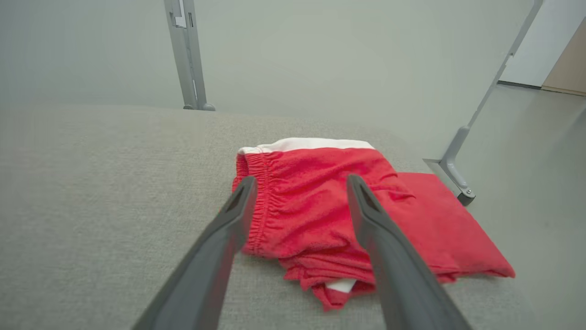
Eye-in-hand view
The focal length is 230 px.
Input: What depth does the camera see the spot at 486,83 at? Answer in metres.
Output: 0.740
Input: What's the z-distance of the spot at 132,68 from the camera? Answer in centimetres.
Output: 67.5
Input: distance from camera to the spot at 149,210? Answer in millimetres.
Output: 226
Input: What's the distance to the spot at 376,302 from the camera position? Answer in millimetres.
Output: 184
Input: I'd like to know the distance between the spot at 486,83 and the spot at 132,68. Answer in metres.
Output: 1.160
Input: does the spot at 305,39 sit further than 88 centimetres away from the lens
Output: no
